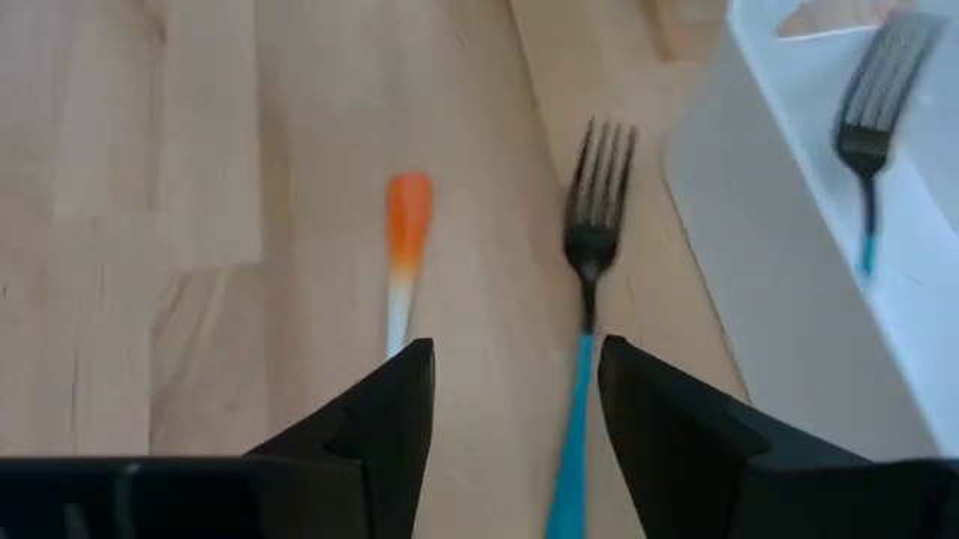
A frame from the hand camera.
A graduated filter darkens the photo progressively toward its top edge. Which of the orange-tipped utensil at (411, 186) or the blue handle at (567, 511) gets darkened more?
the orange-tipped utensil
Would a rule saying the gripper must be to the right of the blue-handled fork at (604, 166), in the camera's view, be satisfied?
no
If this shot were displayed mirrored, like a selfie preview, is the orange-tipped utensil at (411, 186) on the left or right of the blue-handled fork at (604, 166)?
right
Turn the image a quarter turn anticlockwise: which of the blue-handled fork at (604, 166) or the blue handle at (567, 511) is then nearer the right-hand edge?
the blue handle
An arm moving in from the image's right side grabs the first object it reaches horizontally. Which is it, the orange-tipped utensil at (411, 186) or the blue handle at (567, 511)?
the blue handle
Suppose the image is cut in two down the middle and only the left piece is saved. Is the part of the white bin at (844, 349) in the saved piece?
no
